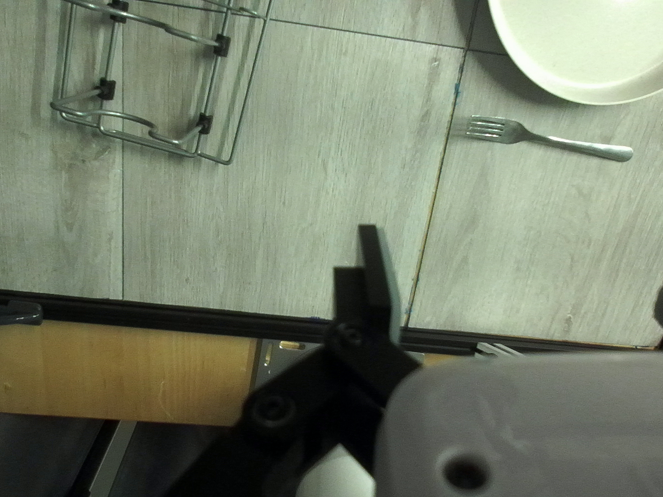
Q: is the camera less than 1000 millimetres away from the point at 156,168
Return JSON.
A: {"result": true}
Q: distance the point at 543,90 and the point at 40,180
I need it in mm. Return JSON.
A: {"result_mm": 490}
Q: please estimate depth for the point at 522,64
I need it in mm. Return JSON.
A: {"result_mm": 448}
Q: What's the camera depth reading for the point at 543,90? I need it in mm. Return JSON.
A: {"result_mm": 477}
Q: I'd like the distance from the camera to the point at 40,180. I need it in mm. Return JSON.
A: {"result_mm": 473}
Q: What distance separates the point at 170,181 from the camera? I need it in mm. Return JSON.
A: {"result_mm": 483}
